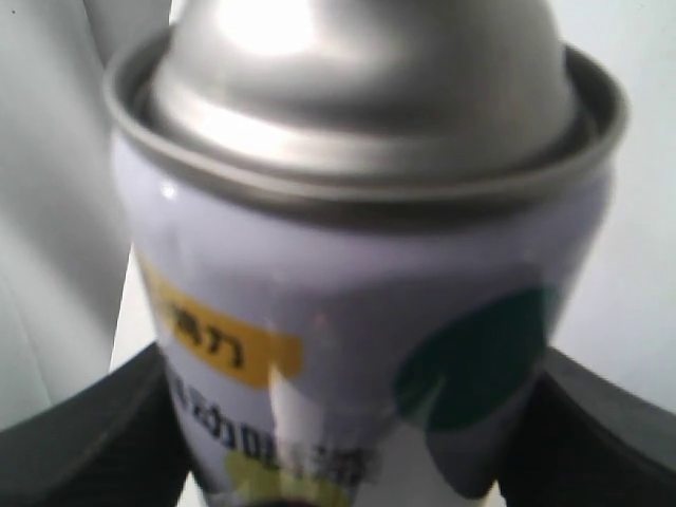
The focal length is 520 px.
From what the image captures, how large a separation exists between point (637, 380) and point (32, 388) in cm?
72.9

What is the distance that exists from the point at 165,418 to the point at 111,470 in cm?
1.5

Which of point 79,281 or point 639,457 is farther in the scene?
point 79,281

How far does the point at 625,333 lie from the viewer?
15.6 centimetres

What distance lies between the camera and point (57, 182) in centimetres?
61.9

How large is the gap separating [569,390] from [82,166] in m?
0.655

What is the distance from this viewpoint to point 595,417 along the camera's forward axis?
0.074 meters

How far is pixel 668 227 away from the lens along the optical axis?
15.0 cm

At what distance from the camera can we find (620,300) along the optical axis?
0.158 metres

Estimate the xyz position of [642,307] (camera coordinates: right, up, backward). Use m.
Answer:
(0.090, -0.023, -0.154)

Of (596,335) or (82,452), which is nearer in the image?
(82,452)

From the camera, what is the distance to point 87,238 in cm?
65.8

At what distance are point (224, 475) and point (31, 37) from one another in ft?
1.989

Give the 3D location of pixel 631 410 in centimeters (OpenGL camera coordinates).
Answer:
(4.3, -2.6, -7.6)

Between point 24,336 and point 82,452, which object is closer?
point 82,452

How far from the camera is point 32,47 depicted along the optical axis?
0.553 m

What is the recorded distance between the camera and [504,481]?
98mm
